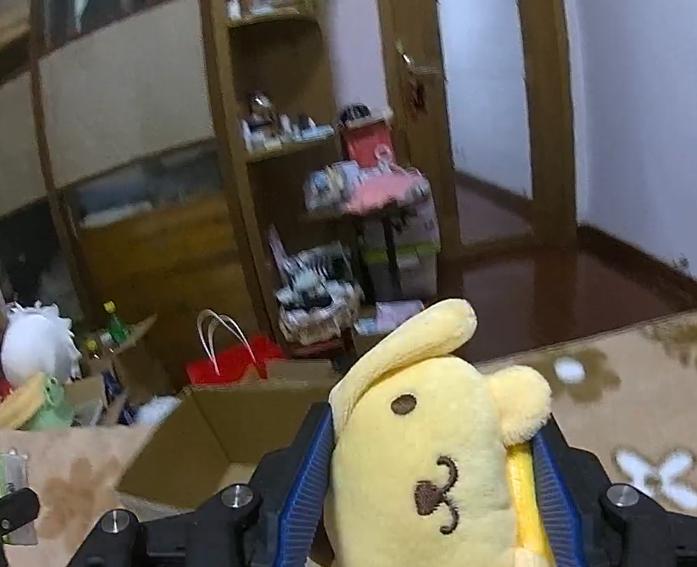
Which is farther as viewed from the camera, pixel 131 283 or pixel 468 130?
pixel 468 130

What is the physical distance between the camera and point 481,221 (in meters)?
2.074

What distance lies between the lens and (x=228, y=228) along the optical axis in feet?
4.688

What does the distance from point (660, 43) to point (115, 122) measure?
1946mm

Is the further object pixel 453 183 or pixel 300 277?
pixel 453 183

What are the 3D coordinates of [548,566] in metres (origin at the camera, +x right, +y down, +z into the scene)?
(0.043, 0.065, 0.075)

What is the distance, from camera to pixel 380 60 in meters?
1.719

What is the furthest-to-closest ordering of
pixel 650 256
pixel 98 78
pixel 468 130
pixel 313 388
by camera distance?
pixel 468 130 > pixel 650 256 > pixel 98 78 > pixel 313 388

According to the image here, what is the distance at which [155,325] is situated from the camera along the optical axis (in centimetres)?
153.6

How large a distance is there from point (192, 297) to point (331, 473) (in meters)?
1.516

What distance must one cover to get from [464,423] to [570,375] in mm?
414

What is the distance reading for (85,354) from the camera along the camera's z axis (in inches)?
43.93

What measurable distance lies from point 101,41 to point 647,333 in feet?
5.335

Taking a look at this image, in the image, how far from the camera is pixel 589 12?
1510mm

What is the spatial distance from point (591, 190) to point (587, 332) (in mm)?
950

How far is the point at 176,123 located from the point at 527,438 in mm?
1377

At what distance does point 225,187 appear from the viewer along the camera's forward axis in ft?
4.276

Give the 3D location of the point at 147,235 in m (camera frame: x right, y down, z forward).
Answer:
(-0.728, -0.175, 1.429)

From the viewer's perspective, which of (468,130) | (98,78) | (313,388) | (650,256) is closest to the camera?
(313,388)

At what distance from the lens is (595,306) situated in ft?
4.837

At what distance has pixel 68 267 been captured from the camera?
4.414 ft

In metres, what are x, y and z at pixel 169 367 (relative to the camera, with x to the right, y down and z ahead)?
(-0.698, 0.309, 1.547)
